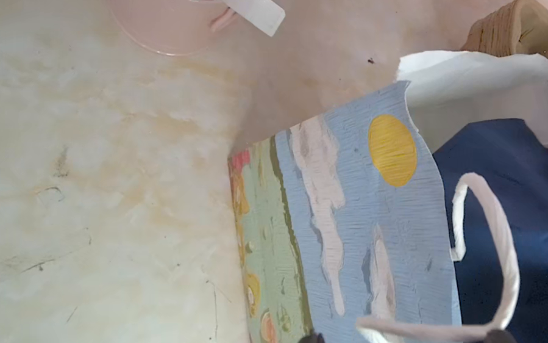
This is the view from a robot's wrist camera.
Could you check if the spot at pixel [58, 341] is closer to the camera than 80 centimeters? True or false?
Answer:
true
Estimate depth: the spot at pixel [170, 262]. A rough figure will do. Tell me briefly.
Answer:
Estimated at 38 centimeters.
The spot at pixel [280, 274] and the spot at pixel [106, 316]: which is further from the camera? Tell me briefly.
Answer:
Looks like the spot at pixel [106, 316].
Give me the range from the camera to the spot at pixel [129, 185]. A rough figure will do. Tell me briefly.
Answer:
It's roughly 37 centimeters from the lens.
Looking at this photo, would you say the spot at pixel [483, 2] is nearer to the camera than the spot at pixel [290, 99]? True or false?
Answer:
false
